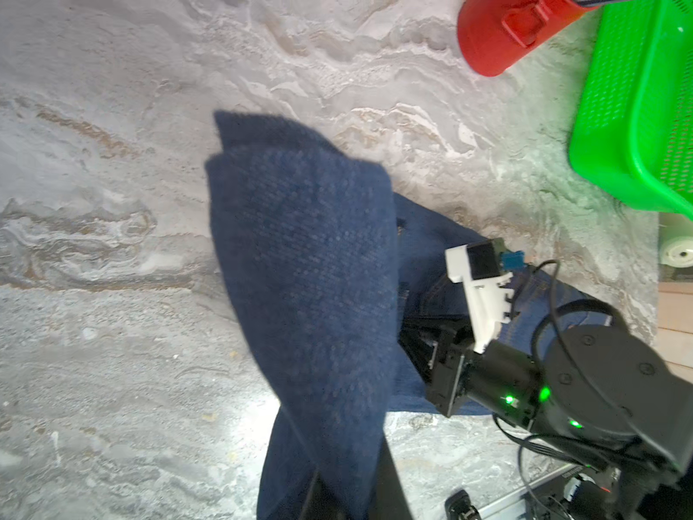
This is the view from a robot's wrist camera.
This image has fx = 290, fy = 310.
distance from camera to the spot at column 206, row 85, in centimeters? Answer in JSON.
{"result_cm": 28.0}

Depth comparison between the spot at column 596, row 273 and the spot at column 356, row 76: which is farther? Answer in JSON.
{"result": "spot at column 596, row 273"}

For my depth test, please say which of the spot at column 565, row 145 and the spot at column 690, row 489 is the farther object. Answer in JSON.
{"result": "spot at column 565, row 145"}

